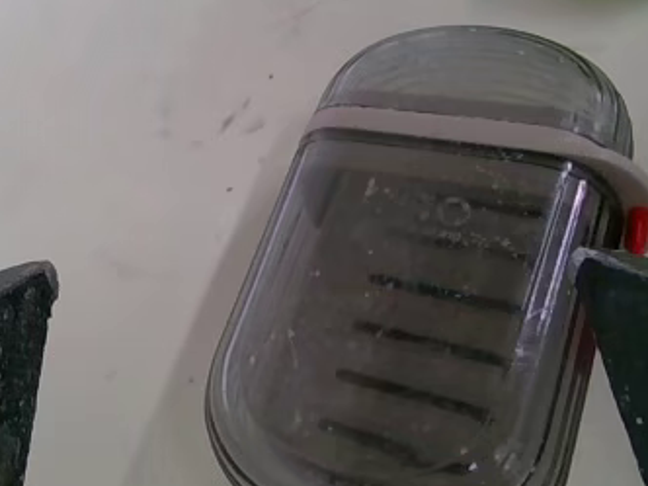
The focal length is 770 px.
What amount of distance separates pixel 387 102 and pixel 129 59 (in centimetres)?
13.2

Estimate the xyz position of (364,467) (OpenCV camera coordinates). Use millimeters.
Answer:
(6, 35, 122)

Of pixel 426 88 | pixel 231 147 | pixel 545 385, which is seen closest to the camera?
pixel 545 385

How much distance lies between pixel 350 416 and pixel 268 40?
0.153 m

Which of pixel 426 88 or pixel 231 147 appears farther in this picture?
pixel 231 147

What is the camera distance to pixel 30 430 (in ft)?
0.295

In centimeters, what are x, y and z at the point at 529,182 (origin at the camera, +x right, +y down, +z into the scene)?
(3.7, -1.1, 14.3)

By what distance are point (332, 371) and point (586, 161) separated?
60 mm

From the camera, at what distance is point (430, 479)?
119 millimetres

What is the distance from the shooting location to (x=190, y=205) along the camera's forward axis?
0.713ft

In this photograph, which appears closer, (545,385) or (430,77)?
(545,385)

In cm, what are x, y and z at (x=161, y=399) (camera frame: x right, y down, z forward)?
(-4.0, 3.8, 18.7)

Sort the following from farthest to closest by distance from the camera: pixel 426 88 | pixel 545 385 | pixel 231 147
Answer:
pixel 231 147, pixel 426 88, pixel 545 385

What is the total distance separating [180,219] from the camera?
21.6 cm

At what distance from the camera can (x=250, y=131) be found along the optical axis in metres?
0.226

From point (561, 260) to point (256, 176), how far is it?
0.339ft

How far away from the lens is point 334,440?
126mm

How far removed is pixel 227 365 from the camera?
14.1 centimetres

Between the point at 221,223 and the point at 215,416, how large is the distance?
83mm

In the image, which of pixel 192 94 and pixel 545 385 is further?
pixel 192 94

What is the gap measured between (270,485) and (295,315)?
0.031 m

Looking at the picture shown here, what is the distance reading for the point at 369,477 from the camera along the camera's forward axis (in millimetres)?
121

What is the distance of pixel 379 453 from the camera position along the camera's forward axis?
0.403 feet
